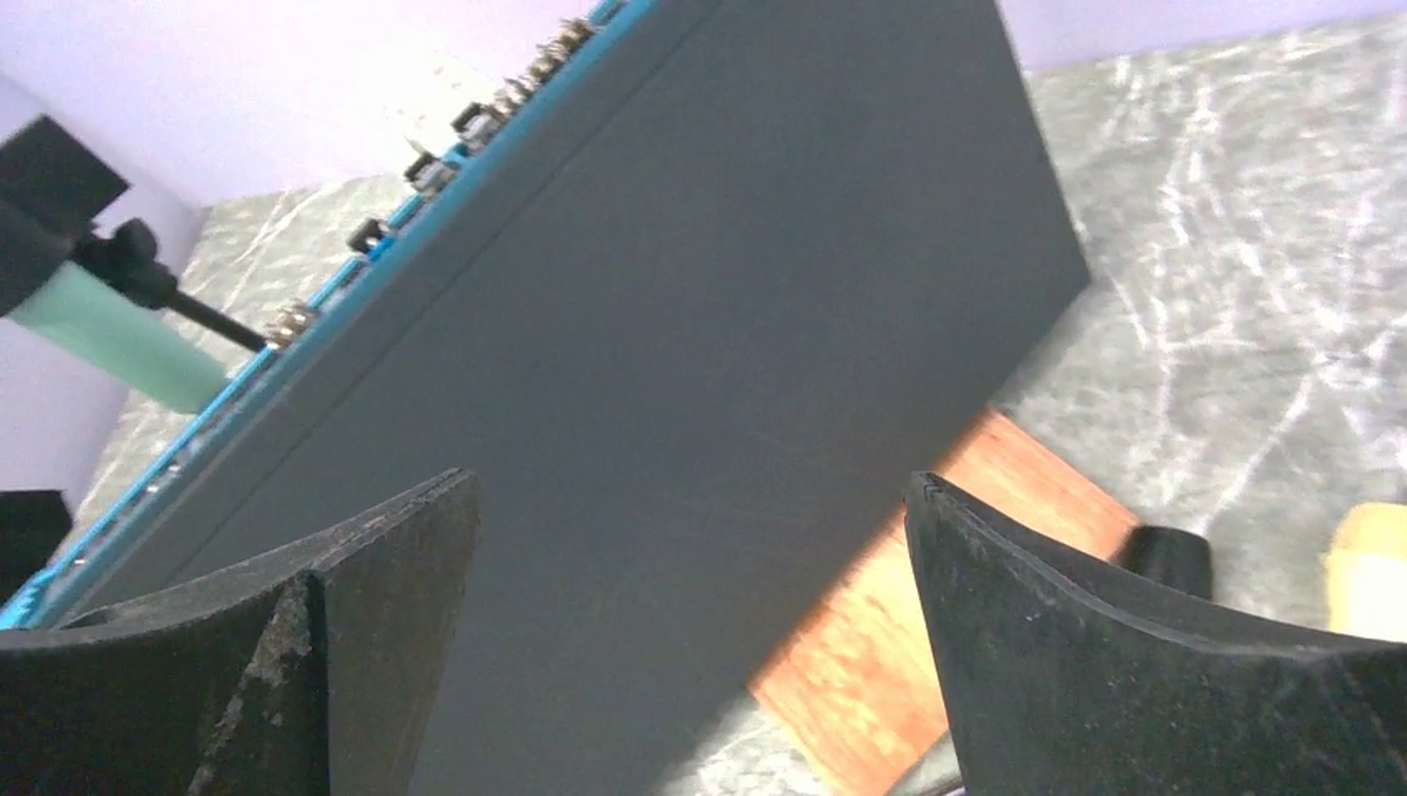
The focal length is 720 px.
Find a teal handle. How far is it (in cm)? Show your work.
Position in the image: (75, 314)
Endpoints: (105, 370), (140, 308)
Size in the image = sqrt((140 - 105)**2 + (370 - 308)**2) = 71 px
Real size ~ 3.2 cm
Depth = focal length * real size / size in the image = 720 * 3.2 / 71 = 32.5 cm
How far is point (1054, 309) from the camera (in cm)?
41.9
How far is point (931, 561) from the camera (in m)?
0.130
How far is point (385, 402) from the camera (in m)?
0.244
